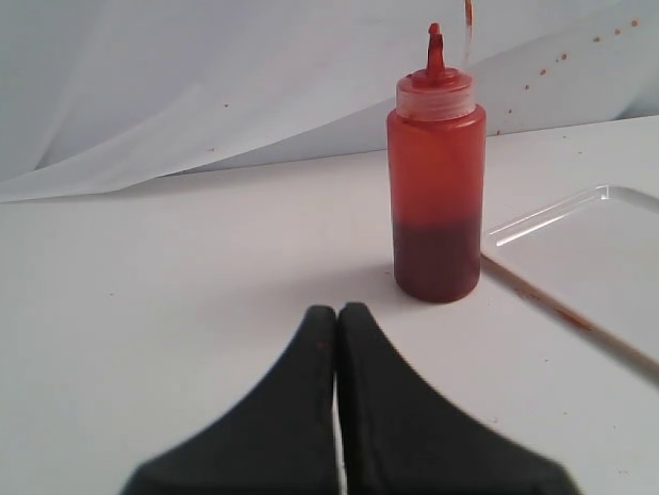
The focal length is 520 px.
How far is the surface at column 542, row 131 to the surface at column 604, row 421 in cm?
47.2 cm
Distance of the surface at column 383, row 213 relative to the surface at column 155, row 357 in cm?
26.8 cm
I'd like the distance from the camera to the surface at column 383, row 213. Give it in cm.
55.2 cm
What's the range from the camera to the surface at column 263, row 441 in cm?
6.8 cm
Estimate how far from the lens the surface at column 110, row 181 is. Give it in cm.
64.6 cm
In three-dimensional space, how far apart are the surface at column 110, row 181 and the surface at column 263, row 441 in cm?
64.3 cm
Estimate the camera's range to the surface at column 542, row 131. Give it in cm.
69.2 cm
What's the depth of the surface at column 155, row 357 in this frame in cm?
40.1 cm
